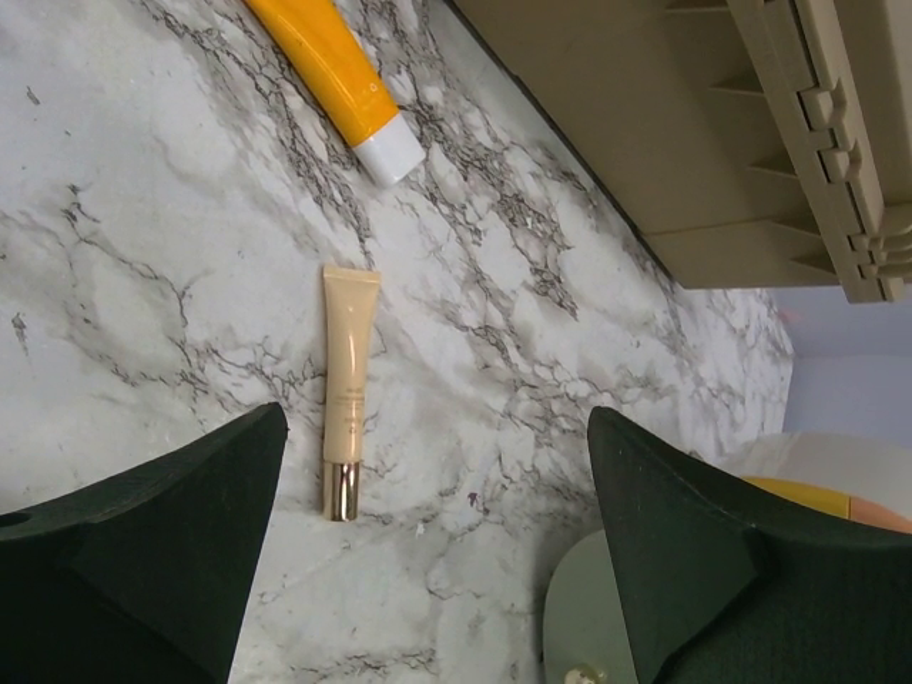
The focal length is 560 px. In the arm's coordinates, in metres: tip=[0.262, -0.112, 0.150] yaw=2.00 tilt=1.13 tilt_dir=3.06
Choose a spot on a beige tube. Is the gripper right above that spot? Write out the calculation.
Beige tube: pixel (349, 288)
Going straight down, the gripper lands at: (216, 399)
Offset right in the image ≈ 0.061 m
Offset up in the image ≈ 0.054 m
Image right, in the arm's axes = (cos(yaw), sin(yaw)) = (cos(2.00), sin(2.00)) = (-0.416, 0.909)
Image up, in the arm's axes = (-sin(yaw), cos(yaw)) = (-0.909, -0.416)
Move = offset right * image right + offset up * image up = 0.061 * (-0.416, 0.909) + 0.054 * (-0.909, -0.416) = (-0.074, 0.033) m
New position = tip + move = (0.262, -0.112) + (-0.074, 0.033) = (0.188, -0.079) m
Distance to move = sqrt((-0.074)^2 + 0.033^2) = 0.081 m
Lined up (within 0.02 m)? 0.081 >= 0.02, so no
